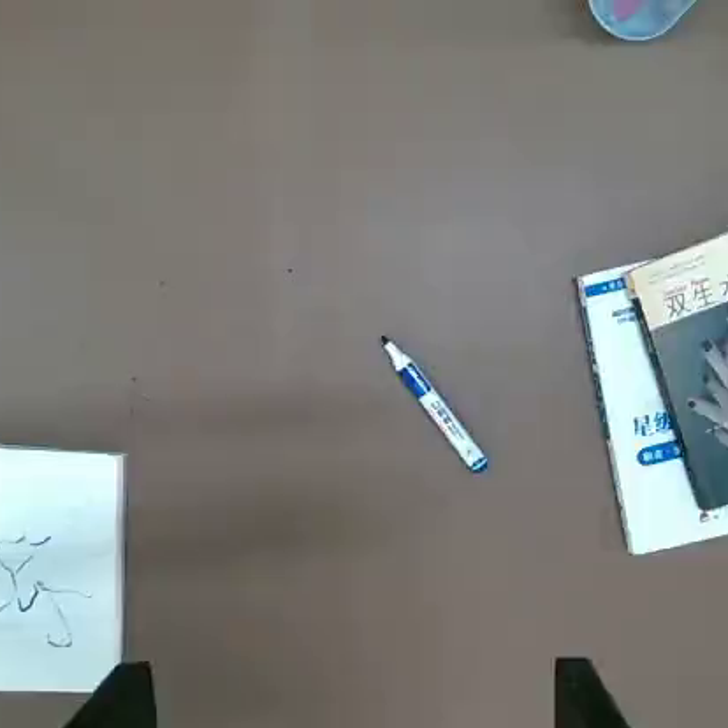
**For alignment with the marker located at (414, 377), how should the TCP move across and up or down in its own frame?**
right 2.0 centimeters and up 4.7 centimeters

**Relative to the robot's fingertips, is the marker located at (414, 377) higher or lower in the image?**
higher

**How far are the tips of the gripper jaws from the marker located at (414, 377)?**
~40.4 centimeters

